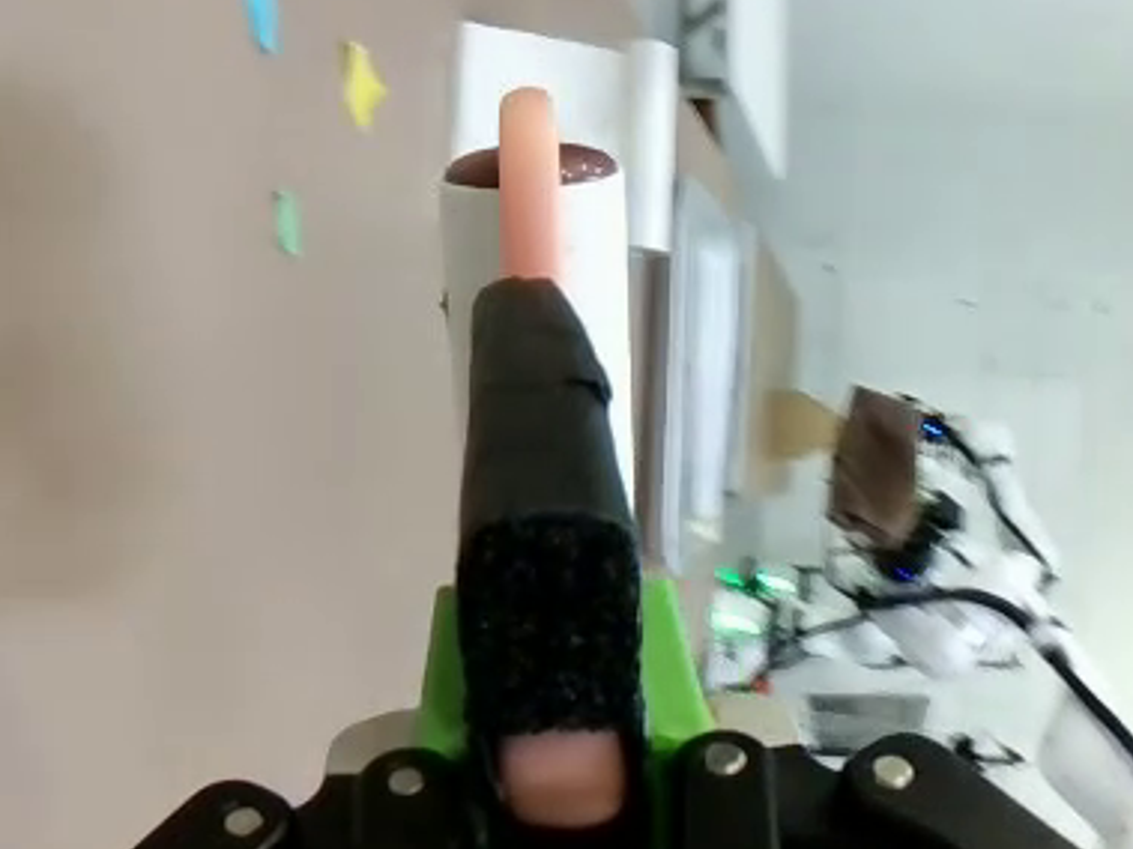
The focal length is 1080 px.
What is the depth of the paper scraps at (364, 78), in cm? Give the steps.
Real size ~ 3.3 cm
Opposite edges: (364, 46), (364, 127)
Size in the image = 127 - 46 = 81 px
Depth = focal length * real size / size in the image = 1080 * 3.3 / 81 = 44.0 cm
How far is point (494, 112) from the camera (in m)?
0.51
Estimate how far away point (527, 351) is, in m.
0.15
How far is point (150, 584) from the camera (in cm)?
30.9
